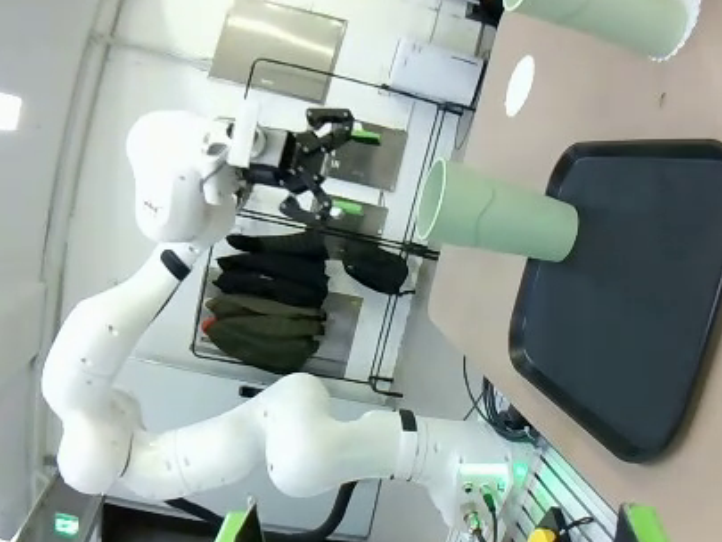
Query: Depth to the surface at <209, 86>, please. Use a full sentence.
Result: The surface at <209, 86> sits 4249mm from the camera.
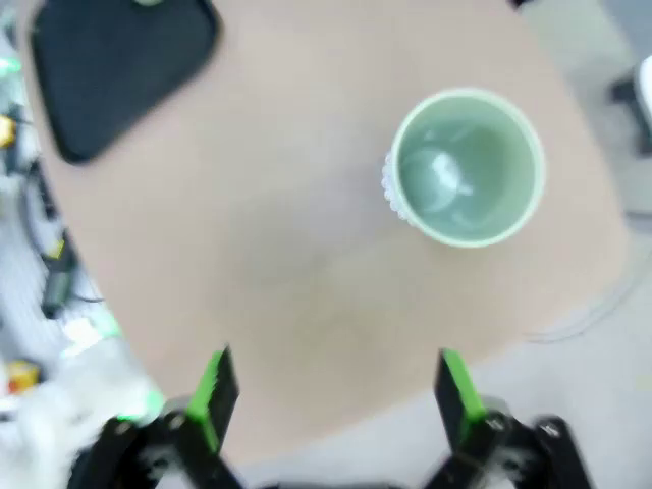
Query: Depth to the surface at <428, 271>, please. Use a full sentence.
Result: The surface at <428, 271> sits 357mm from the camera.
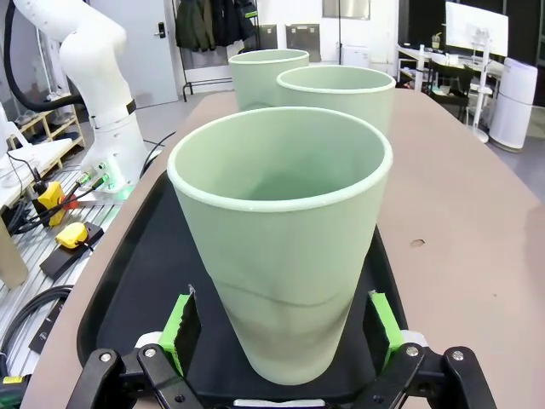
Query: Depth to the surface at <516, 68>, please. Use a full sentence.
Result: The surface at <516, 68> sits 1862mm from the camera.
